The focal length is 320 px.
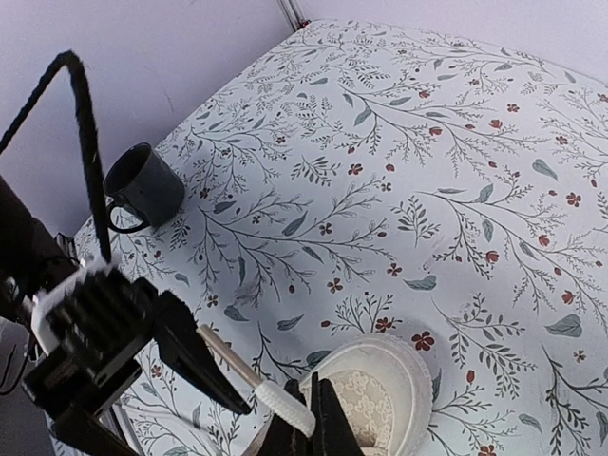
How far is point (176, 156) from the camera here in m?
0.52

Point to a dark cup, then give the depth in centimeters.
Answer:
(142,184), 36.8 centimeters

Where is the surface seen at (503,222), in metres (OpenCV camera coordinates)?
(0.179, -0.003, 0.256)

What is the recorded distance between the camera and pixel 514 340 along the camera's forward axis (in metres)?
0.20

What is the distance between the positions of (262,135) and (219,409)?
1.164 ft

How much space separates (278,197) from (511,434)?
32.8cm

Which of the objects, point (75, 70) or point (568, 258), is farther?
point (568, 258)

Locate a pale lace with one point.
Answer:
(285, 403)

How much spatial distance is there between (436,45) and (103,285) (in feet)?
1.76

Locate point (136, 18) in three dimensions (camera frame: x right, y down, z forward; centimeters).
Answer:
(-32.1, -39.4, 47.0)

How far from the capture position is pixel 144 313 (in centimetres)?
16.1

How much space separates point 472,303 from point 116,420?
390mm

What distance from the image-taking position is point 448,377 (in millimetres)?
209

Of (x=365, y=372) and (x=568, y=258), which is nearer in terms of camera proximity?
(x=365, y=372)

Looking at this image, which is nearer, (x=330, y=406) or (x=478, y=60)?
(x=330, y=406)

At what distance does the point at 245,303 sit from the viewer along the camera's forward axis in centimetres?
31.0

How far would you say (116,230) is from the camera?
42.6cm

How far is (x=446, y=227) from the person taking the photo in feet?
0.91

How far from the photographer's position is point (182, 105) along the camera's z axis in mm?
633
